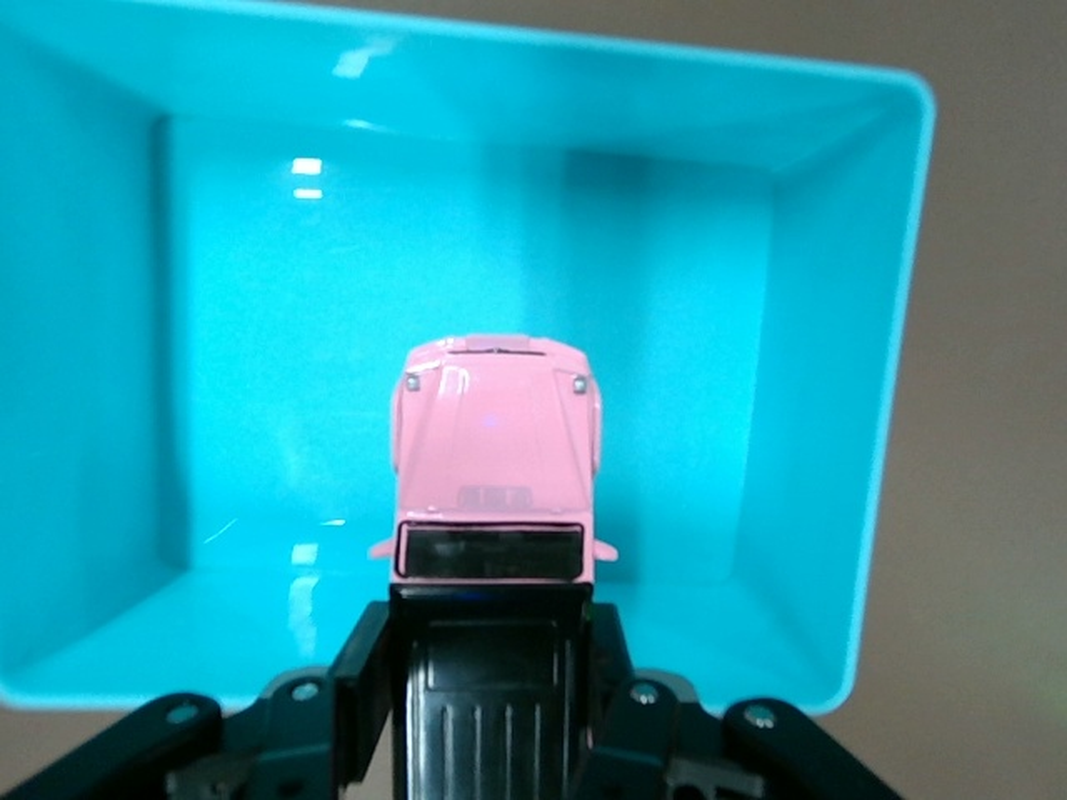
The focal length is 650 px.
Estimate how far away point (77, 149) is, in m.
0.244
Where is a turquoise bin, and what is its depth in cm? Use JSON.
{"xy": [260, 199], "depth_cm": 30.3}
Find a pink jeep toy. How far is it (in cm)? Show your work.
Pixel: (494, 412)
Endpoints: (494, 335), (494, 582)
Size in the image = 582 - 335 = 247 px
Real size ≈ 6.1 cm
Depth = focal length * real size / size in the image = 650 * 6.1 / 247 = 16.1 cm
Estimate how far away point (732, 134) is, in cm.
28.2
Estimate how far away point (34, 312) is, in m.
0.225
